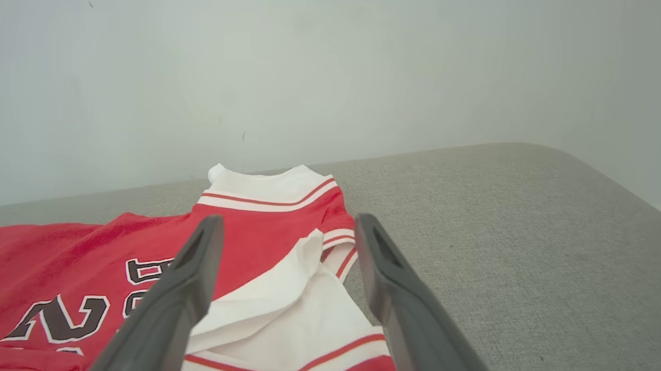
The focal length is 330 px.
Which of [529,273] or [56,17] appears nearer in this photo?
[529,273]

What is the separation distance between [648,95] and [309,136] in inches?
22.11

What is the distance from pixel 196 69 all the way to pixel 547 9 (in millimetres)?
530

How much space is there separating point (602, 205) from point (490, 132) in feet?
0.951

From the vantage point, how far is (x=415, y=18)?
19.56 inches

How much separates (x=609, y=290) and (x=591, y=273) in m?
0.016

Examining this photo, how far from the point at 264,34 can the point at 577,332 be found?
0.496m

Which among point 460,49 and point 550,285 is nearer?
point 550,285

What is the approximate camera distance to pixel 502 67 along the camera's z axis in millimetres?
539

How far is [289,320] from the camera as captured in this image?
0.673 feet

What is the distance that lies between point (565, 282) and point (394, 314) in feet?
0.764

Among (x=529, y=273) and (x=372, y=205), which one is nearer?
(x=529, y=273)

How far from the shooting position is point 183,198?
0.386 metres

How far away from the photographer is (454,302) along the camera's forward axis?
0.238 metres

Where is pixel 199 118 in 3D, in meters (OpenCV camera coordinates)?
(-0.227, -0.117, 0.557)

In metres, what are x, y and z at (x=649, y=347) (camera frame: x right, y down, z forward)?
(0.191, 0.098, 0.206)

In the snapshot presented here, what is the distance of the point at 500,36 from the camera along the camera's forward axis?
0.515m

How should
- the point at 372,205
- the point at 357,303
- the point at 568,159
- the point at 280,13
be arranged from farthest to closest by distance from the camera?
the point at 280,13, the point at 568,159, the point at 372,205, the point at 357,303

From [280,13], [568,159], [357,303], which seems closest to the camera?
[357,303]

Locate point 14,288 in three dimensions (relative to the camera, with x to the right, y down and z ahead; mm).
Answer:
(-275, 90, 258)

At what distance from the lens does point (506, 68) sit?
21.25 inches

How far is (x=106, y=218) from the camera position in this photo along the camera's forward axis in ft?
1.183

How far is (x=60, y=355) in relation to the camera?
20.2cm
